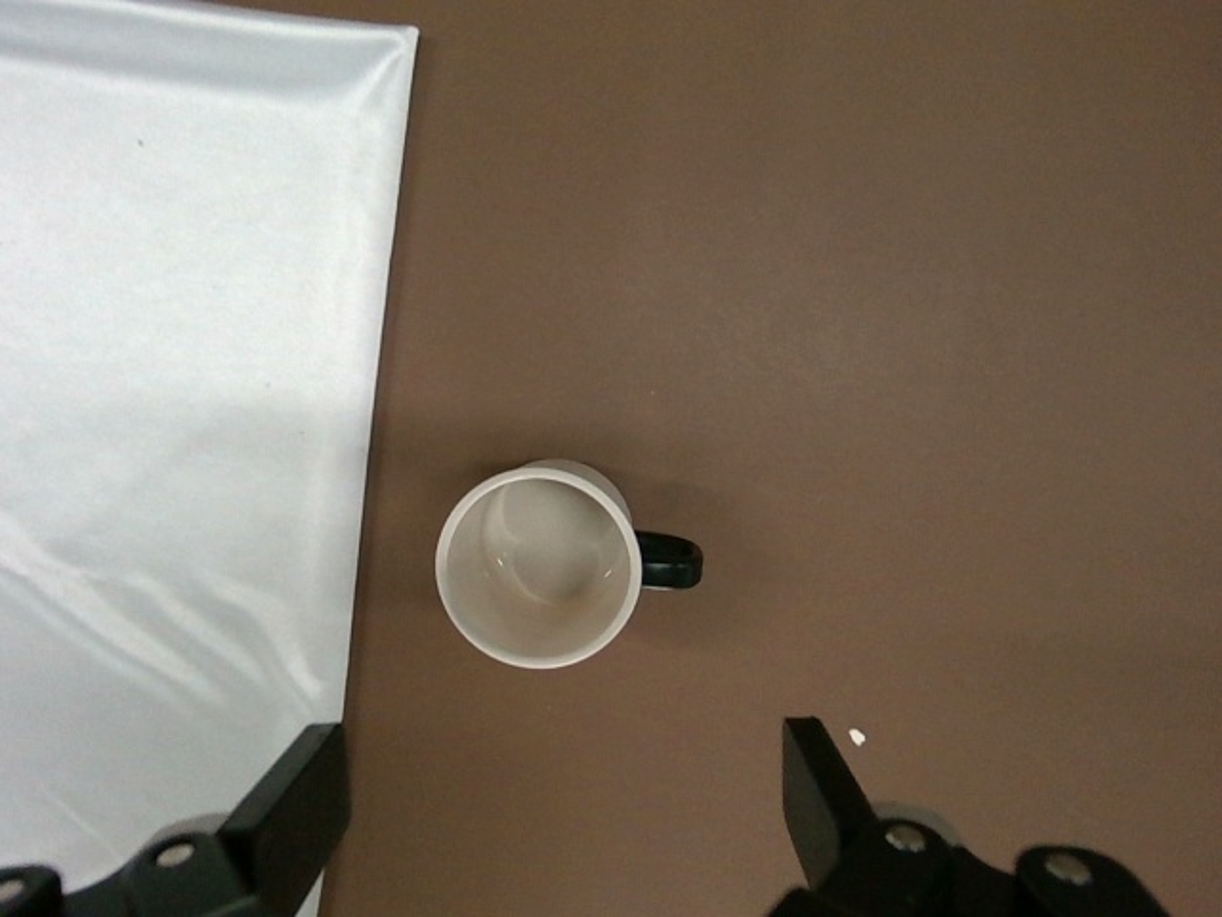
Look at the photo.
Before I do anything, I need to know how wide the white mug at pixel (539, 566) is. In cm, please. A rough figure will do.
10 centimeters wide.
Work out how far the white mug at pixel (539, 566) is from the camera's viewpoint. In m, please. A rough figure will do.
Roughly 0.43 meters.
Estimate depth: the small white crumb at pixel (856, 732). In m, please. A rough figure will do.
Roughly 0.43 meters from the viewpoint.
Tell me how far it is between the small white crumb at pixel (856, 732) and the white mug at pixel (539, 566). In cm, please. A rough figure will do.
They're about 21 centimeters apart.
